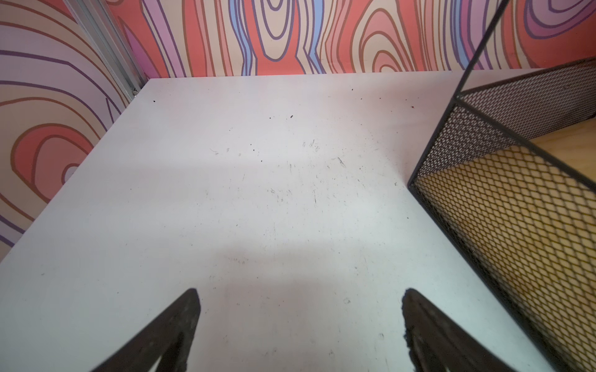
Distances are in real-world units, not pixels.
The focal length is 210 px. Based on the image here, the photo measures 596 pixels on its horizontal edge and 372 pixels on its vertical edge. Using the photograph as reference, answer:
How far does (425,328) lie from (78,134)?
17.25 inches

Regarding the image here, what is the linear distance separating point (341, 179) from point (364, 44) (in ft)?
0.931

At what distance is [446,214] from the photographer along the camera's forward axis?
0.185 m

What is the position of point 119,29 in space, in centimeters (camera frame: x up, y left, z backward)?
(23.8, 29.7, -34.4)

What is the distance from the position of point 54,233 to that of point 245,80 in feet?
1.001

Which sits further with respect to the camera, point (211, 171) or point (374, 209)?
point (211, 171)

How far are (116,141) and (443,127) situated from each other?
0.367 meters

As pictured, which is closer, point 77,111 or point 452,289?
point 452,289

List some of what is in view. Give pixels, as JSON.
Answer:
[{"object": "shelf", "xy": [503, 232]}]

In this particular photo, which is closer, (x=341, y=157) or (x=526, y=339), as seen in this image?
(x=526, y=339)

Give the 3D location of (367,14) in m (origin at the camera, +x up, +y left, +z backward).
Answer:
(0.264, -0.115, -0.347)

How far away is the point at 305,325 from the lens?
148 mm

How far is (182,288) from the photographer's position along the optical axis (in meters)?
0.163

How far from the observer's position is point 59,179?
0.887 feet

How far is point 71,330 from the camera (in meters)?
0.148

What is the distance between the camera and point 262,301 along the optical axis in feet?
0.516

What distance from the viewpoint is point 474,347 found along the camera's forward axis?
0.063 metres

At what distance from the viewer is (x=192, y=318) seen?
0.296 feet
